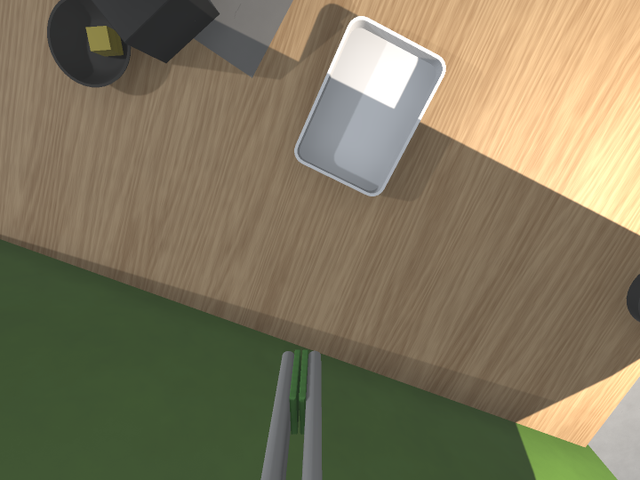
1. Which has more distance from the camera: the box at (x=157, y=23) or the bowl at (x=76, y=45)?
bowl
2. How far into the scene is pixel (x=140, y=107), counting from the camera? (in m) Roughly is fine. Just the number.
0.39
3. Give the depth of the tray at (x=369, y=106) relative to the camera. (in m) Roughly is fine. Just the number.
0.38
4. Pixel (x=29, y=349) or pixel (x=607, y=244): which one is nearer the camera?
pixel (x=29, y=349)
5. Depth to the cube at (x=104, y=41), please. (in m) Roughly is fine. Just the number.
0.35
